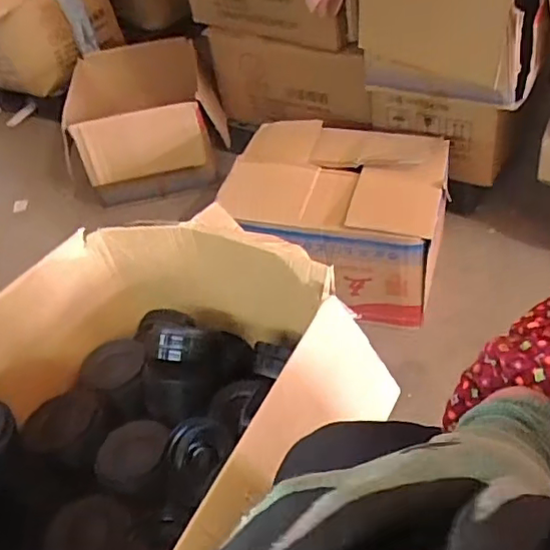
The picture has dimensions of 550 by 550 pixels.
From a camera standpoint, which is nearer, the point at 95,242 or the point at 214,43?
the point at 95,242

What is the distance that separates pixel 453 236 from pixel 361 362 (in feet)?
4.02

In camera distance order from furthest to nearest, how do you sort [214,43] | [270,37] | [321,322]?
[214,43]
[270,37]
[321,322]

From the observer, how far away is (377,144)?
1.69m

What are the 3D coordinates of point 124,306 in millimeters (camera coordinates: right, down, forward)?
(-276, 58, 1125)

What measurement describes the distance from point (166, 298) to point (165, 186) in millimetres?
1360

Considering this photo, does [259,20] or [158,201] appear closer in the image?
[259,20]

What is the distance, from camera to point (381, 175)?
5.147 feet

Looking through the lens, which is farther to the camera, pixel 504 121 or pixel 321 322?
pixel 504 121

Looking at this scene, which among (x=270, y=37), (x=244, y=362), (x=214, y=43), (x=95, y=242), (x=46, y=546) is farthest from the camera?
(x=214, y=43)

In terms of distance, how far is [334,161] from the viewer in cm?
163.2

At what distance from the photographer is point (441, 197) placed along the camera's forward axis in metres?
1.48

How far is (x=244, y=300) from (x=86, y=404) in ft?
1.02

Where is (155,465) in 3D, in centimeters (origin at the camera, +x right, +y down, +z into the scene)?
(-18.0, 29.3, 92.1)

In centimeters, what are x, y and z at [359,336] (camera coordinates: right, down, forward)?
(12.4, 8.9, 83.9)

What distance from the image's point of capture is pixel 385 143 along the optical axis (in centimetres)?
169.5

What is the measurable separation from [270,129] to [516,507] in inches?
65.08

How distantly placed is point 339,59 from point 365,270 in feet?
2.34

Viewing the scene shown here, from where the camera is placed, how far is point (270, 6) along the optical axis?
1.96m

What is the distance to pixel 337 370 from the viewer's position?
2.594 ft

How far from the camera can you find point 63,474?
0.99m

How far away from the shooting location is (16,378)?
1058mm

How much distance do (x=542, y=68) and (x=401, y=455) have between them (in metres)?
1.42
